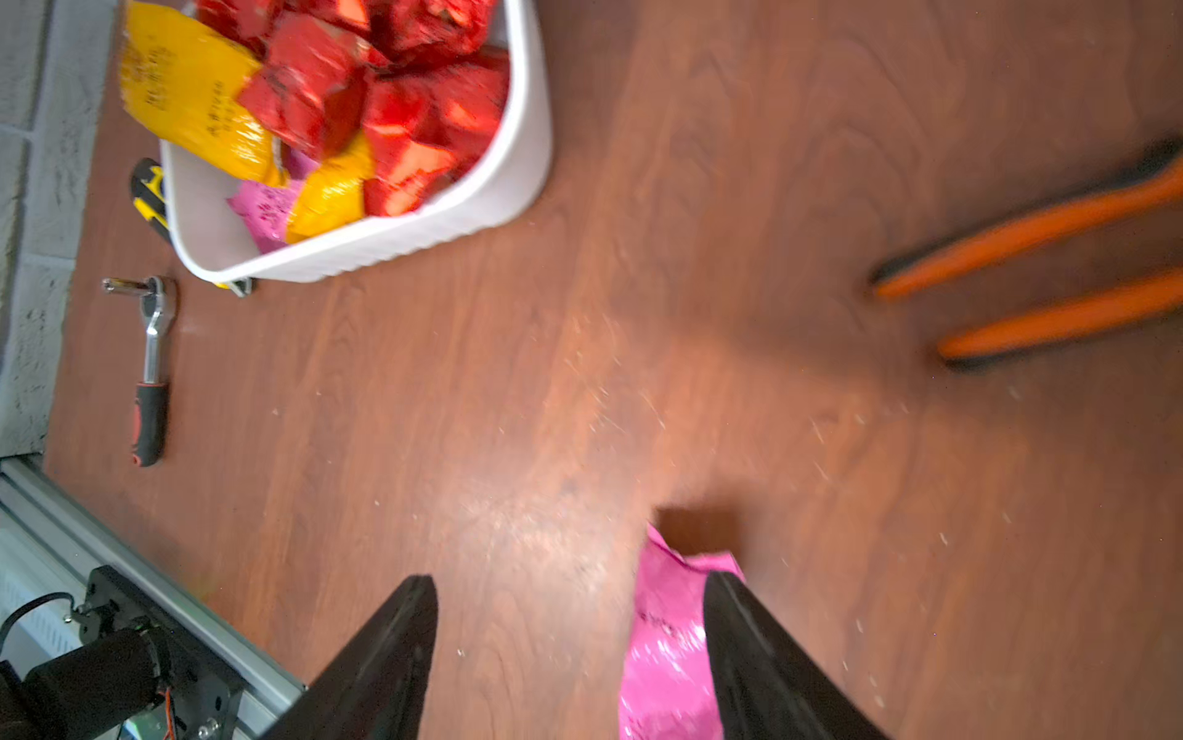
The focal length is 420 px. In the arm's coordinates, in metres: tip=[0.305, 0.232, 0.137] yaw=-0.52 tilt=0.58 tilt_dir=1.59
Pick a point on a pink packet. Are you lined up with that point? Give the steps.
Pink packet: at (667, 684)
Spot straight below the gripper: (653, 475)
Offset right in the picture ≈ 0.012 m
Offset up in the picture ≈ -0.074 m
Picture right, in the arm's axes = (cos(yaw), sin(yaw)) = (cos(-0.52), sin(-0.52)) = (0.868, -0.497)
Picture up, in the arm's axes = (-sin(yaw), cos(yaw)) = (0.497, 0.868)
Move = offset right × picture right + offset up × picture up = 0.012 × (0.868, -0.497) + (-0.074) × (0.497, 0.868) = (-0.026, -0.070) m
Target = tip + move = (0.305, 0.232) + (-0.026, -0.070) = (0.279, 0.162) m
Distance to move = √((-0.026)² + (-0.070)²) = 0.075 m
Lined up (within 0.02 m)? 0.075 ≥ 0.02, so no
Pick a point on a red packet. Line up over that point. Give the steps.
Red packet: at (305, 94)
Spot straight below the gripper: (653, 475)
Offset right in the picture ≈ -0.142 m
Offset up in the picture ≈ 0.164 m
Picture right, in the arm's axes = (cos(yaw), sin(yaw)) = (cos(-0.52), sin(-0.52)) = (0.868, -0.497)
Picture up, in the arm's axes = (-sin(yaw), cos(yaw)) = (0.497, 0.868)
Move = offset right × picture right + offset up × picture up = -0.142 × (0.868, -0.497) + 0.164 × (0.497, 0.868) = (-0.042, 0.213) m
Target = tip + move = (0.305, 0.232) + (-0.042, 0.213) = (0.263, 0.445) m
Distance to move = √((-0.042)² + 0.213²) = 0.217 m
Lined up already (within 0.02 m)? 0.217 ≥ 0.02, so no
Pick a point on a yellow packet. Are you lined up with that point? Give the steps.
Yellow packet: at (187, 70)
Spot straight below the gripper: (653, 475)
Offset right in the picture ≈ -0.238 m
Offset up in the picture ≈ 0.198 m
Picture right, in the arm's axes = (cos(yaw), sin(yaw)) = (cos(-0.52), sin(-0.52)) = (0.868, -0.497)
Picture up, in the arm's axes = (-sin(yaw), cos(yaw)) = (0.497, 0.868)
Move = offset right × picture right + offset up × picture up = -0.238 × (0.868, -0.497) + 0.198 × (0.497, 0.868) = (-0.108, 0.290) m
Target = tip + move = (0.305, 0.232) + (-0.108, 0.290) = (0.197, 0.522) m
Distance to move = √((-0.108)² + 0.290²) = 0.309 m
Lined up (within 0.02 m)? 0.309 ≥ 0.02, so no
